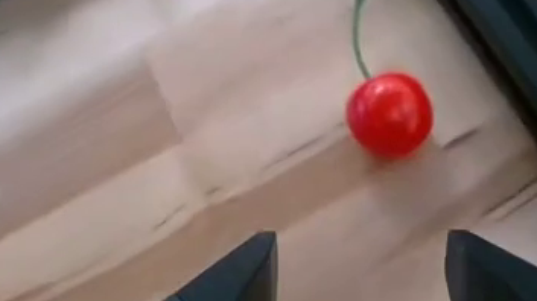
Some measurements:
Input: 40 mm wide hole, the red cherry located at (388, 107) pass or not
Output: Yes
Input: Depth estimate for the red cherry located at (388, 107), please. In millimeters, please. Digits only.
Output: 146
